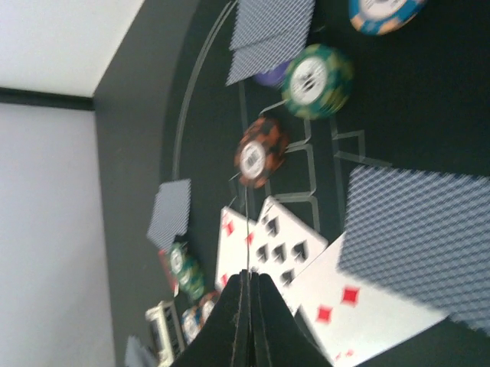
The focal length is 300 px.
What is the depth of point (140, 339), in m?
0.521
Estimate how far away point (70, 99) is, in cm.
73.5
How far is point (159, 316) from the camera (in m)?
0.388
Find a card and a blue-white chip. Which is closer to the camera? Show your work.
Card: pixel (356, 320), depth ~ 17.5 cm
Blue-white chip: pixel (373, 17), depth ~ 15.0 cm
Depths: 15.0 < 17.5
Answer: blue-white chip
